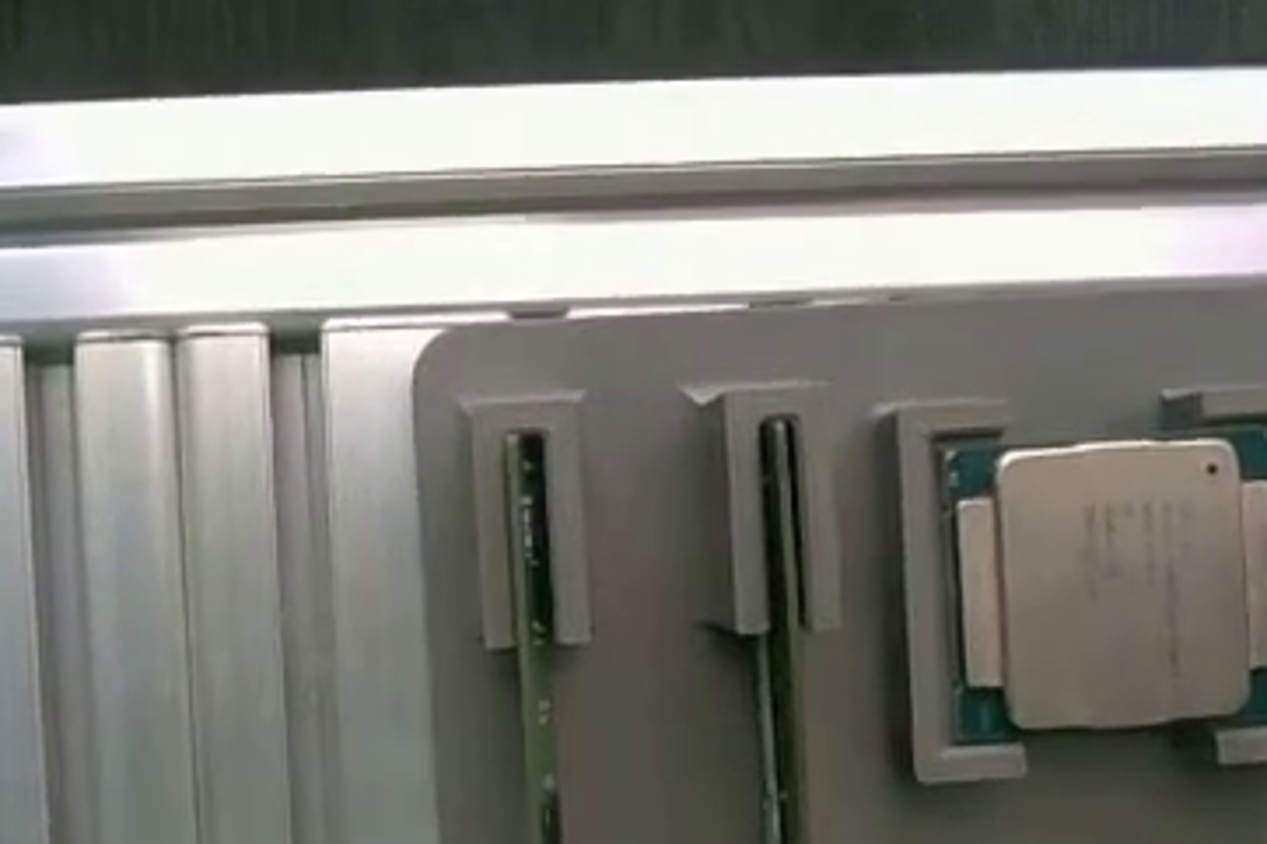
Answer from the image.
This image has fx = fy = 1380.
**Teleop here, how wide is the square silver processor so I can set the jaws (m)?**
Around 0.038 m, I'd say.

